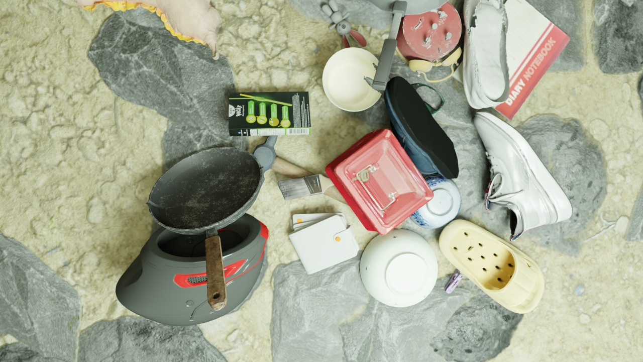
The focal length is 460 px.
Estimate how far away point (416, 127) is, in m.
0.786
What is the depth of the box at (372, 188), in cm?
83.5
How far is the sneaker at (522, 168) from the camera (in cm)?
88.6
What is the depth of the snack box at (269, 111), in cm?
85.4
